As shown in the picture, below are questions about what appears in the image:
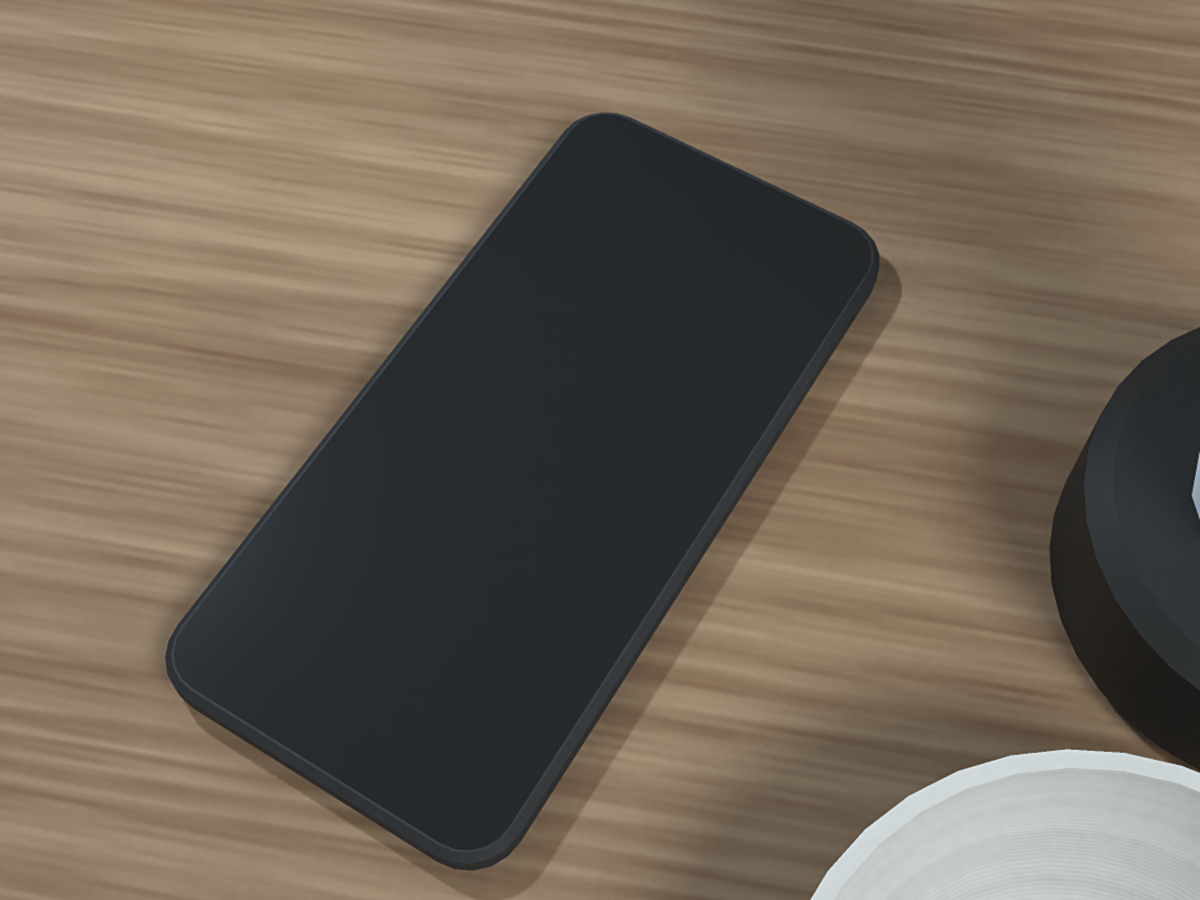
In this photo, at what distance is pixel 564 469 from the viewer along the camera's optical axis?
1.051 ft

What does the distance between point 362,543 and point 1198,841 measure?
0.511 ft

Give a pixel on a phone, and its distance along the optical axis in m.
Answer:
(524, 488), 0.319 m

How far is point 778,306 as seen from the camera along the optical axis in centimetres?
33.7

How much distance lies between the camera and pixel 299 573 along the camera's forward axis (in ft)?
1.020

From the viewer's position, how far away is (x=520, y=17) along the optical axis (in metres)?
0.386

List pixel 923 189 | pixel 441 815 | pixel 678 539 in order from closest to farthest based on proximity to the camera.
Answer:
pixel 441 815 < pixel 678 539 < pixel 923 189

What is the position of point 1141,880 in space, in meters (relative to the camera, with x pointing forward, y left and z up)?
(0.277, -0.091, -0.072)

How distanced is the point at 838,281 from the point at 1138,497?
82 mm

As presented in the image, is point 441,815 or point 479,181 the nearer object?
point 441,815

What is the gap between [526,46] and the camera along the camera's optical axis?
0.381 metres

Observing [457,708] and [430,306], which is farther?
[430,306]

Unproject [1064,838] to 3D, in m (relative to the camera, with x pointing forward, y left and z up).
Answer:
(0.277, -0.077, -0.065)

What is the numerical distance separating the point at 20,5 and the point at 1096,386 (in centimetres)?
25.9

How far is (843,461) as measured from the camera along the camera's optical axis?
12.98 inches

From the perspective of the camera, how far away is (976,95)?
14.69 inches

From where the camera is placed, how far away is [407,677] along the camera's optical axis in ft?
0.987

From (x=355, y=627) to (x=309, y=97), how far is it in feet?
0.439
